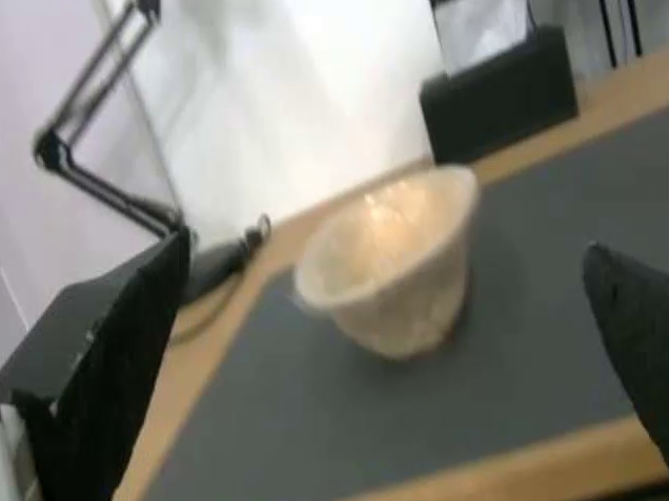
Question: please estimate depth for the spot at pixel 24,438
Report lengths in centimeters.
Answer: 8 centimeters

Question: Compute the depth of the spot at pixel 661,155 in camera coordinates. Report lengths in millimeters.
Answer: 473 millimeters

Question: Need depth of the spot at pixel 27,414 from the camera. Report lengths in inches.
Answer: 3 inches

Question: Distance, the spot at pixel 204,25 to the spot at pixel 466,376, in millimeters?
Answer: 729 millimeters

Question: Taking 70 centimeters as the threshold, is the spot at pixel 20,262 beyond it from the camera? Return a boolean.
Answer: true

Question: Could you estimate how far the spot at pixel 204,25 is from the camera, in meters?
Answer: 0.90 meters

